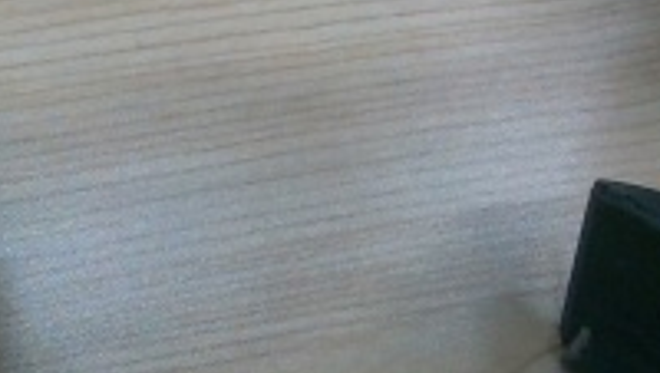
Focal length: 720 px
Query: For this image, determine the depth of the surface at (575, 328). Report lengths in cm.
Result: It's roughly 10.8 cm from the lens.
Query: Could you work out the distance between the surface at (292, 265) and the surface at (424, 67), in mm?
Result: Around 54 mm, point to point.
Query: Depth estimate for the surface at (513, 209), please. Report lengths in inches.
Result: The depth is 6.0 in.
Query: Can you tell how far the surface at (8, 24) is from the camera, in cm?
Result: 14.4 cm, roughly.
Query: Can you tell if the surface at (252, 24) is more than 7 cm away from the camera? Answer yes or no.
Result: yes
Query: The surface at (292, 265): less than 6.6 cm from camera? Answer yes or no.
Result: no
